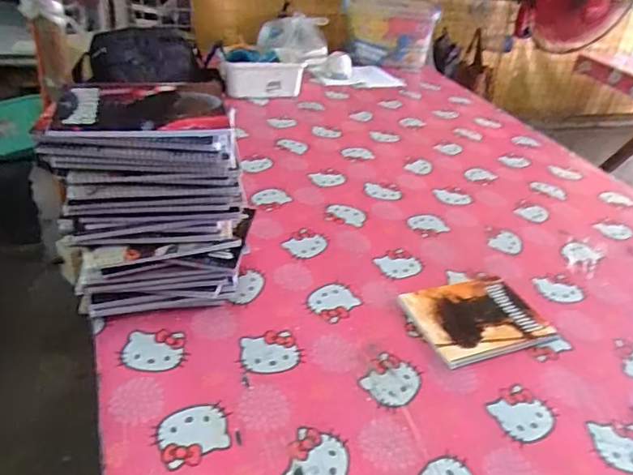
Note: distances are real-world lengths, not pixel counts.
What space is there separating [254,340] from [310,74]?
1.139 metres

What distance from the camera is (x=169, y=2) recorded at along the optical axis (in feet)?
6.449

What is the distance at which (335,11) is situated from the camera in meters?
2.119

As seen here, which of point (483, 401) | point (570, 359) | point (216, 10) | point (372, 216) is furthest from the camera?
point (216, 10)

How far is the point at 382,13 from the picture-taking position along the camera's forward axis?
1933 mm

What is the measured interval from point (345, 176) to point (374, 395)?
1.929 ft

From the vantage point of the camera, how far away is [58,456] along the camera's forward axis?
55.49 inches

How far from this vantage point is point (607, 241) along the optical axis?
3.385ft

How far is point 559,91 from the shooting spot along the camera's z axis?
260.3 centimetres

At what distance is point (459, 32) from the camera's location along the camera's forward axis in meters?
2.232

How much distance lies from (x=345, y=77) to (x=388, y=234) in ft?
2.970

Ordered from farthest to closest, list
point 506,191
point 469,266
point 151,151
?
point 506,191 > point 469,266 > point 151,151

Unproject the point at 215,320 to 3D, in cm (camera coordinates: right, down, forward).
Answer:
(-14.6, 12.0, 74.8)

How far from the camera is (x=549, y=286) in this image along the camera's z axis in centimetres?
88.6

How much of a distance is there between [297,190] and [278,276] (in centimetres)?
29.2

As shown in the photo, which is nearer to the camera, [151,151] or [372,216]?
[151,151]

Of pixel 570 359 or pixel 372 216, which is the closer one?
pixel 570 359

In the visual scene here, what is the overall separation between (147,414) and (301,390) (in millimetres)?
188

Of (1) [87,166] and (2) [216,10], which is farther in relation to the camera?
(2) [216,10]

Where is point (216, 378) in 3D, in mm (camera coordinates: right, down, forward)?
(-127, 180, 662)

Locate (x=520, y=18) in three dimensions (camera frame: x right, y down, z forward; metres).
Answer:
(0.866, -0.930, 2.197)

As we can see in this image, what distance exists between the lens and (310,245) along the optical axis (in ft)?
3.014

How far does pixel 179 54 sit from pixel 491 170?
849mm
